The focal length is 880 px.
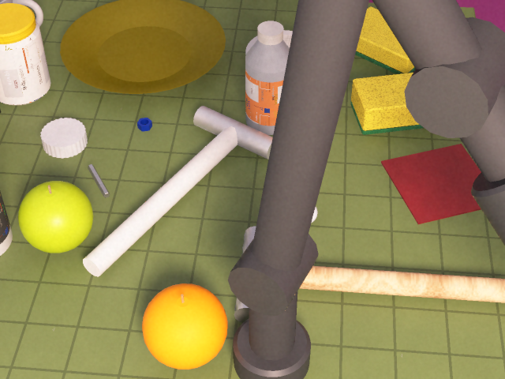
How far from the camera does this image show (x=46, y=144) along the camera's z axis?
3.454ft

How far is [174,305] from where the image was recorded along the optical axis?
809 mm

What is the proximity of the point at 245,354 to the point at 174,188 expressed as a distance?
9.66 inches

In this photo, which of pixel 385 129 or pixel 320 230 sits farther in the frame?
pixel 385 129

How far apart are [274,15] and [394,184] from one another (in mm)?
375

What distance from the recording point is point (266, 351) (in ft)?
2.639

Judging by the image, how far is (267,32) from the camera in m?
1.007

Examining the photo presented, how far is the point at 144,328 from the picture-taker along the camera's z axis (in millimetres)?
822

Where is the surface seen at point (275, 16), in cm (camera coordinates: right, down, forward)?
(3.4, -25.2, 127.3)

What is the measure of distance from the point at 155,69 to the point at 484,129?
26.79 inches

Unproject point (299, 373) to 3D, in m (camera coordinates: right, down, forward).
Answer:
(0.044, 0.172, 0.820)

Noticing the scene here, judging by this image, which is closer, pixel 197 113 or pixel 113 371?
pixel 113 371

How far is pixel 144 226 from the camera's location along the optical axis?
0.956 metres

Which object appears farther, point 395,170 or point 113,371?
point 395,170

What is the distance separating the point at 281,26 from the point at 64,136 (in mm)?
293

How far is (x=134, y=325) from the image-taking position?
884mm

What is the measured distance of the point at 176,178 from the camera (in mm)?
999
